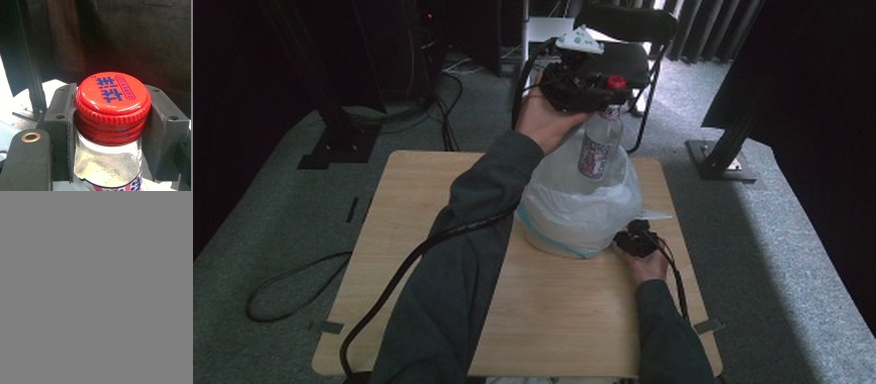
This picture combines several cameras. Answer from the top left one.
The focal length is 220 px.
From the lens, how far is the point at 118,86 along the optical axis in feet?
0.316

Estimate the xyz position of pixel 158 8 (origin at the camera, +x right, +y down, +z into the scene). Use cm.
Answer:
(29.2, -40.7, 103.2)

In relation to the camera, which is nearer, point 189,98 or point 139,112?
point 139,112

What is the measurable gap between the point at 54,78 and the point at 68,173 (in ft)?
5.035

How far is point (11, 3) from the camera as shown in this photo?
1.113 m

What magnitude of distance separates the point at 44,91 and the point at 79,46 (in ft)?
1.403

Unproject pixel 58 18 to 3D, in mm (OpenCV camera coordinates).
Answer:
(-222, -455, 1283)

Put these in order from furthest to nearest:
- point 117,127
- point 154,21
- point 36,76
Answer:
point 36,76, point 154,21, point 117,127

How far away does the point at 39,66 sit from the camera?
1.452m

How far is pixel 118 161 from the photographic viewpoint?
0.298 feet

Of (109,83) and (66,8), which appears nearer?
(109,83)

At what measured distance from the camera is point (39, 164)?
6.1cm

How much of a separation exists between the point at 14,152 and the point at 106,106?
0.036 meters

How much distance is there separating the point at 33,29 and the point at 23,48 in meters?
0.130

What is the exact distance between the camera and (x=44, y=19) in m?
1.321

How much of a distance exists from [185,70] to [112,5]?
1.636 ft

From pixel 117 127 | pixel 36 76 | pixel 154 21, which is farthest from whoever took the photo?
pixel 36 76

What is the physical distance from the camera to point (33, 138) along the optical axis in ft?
0.236

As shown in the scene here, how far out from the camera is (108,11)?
3.702 ft

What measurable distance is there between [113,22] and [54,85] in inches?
27.18

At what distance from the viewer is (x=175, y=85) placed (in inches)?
48.00

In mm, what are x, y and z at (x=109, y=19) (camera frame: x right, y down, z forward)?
(73, -398, 1151)

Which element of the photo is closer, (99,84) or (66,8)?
(99,84)
